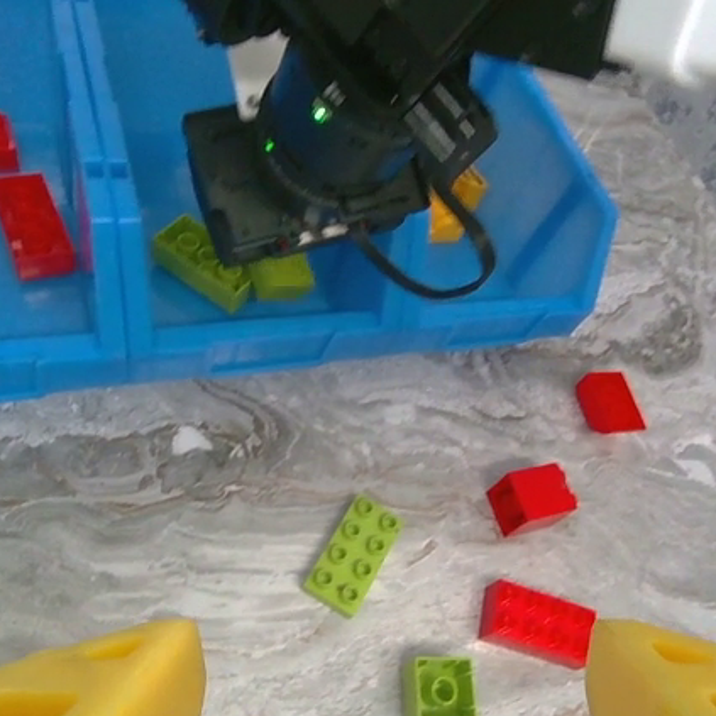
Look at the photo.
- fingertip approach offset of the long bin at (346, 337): 11.5 inches
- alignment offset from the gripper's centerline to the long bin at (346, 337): left: 1.1 inches; down: 2.2 inches
